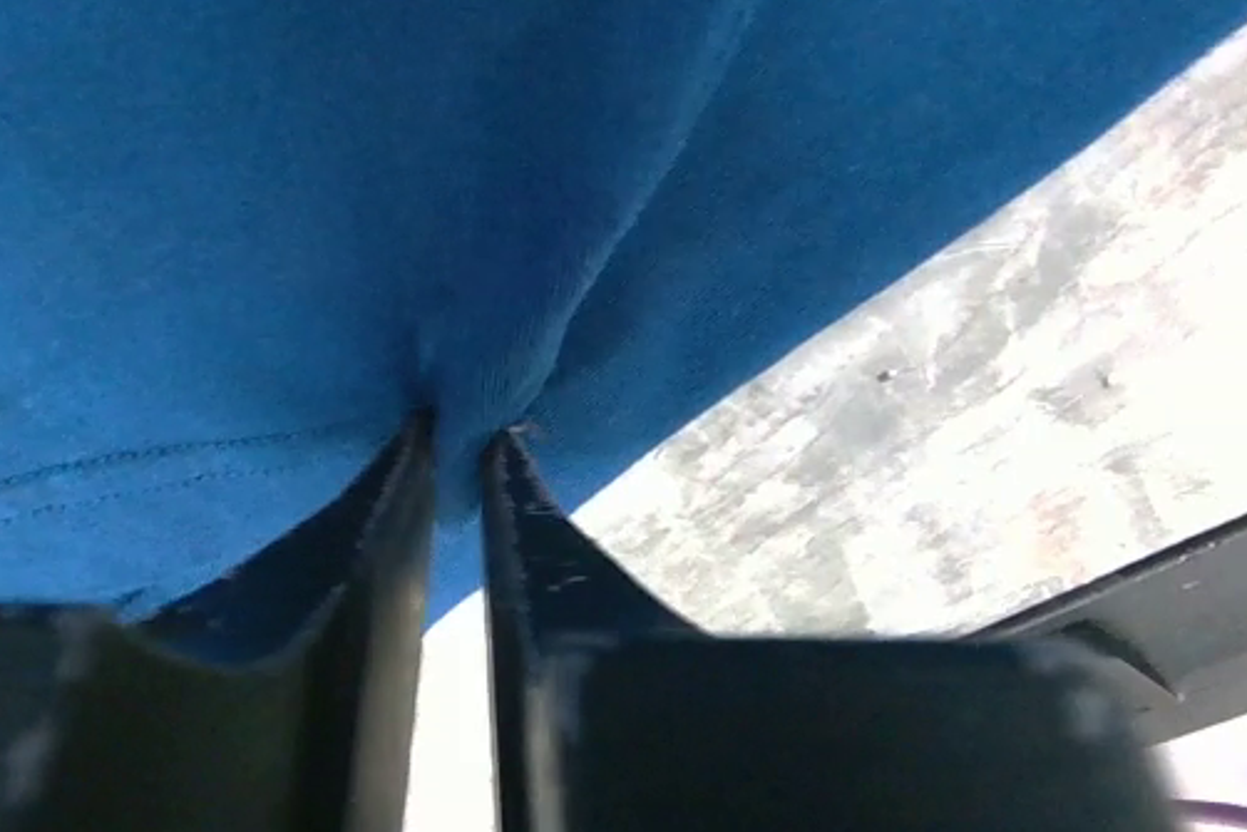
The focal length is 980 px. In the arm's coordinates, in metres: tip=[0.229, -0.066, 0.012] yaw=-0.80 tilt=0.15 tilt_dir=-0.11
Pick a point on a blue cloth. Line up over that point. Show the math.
Blue cloth: pixel (204, 103)
Where the gripper would land: (457, 447)
Error right in the picture ≈ -0.026 m
Error up in the picture ≈ 0.061 m
Picture right, in the arm's axes = (cos(yaw), sin(yaw)) = (cos(-0.80), sin(-0.80)) = (0.697, -0.717)
Picture up, in the arm's axes = (-sin(yaw), cos(yaw)) = (0.717, 0.697)
Move = error right × picture right + error up × picture up = -0.026 × (0.697, -0.717) + 0.061 × (0.717, 0.697) = (0.026, 0.061) m
New position = tip + move = (0.229, -0.066) + (0.026, 0.061) = (0.255, -0.005) m
Distance to move = √(0.026² + 0.061²) = 0.066 m
Lined up before the move (within 0.02 m)? 0.066 ≥ 0.02, so no
